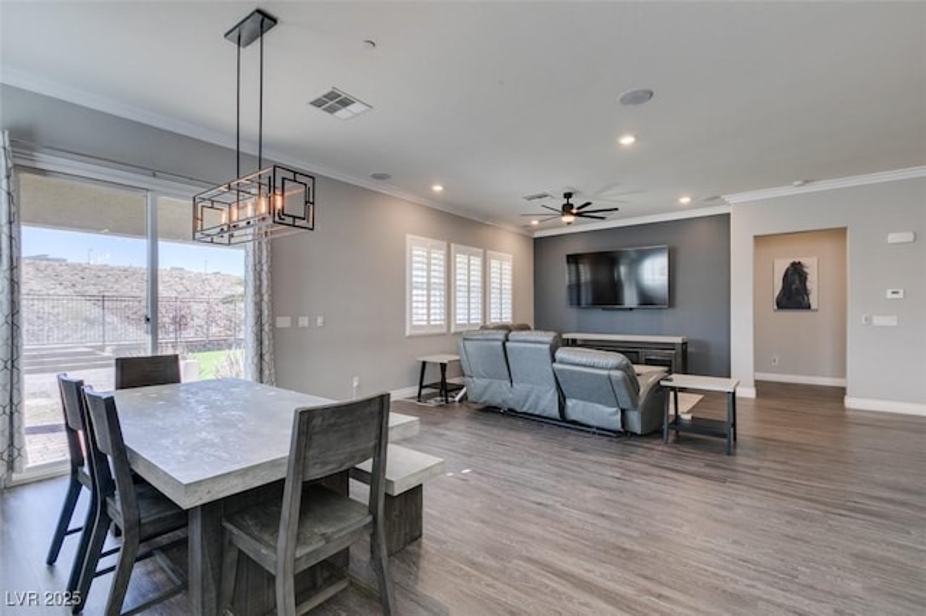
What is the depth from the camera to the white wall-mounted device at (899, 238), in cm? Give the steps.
Opposite edges: (886, 238), (915, 237)
Physical size across the view ~ 36.5 cm
Apparent size = sqrt((915 - 886)**2 + (238 - 237)**2) = 29 px
Focal length ~ 420 px
Distance from the camera = focal length * physical size / apparent size = 420 * 36.5 / 29 = 528.6 cm
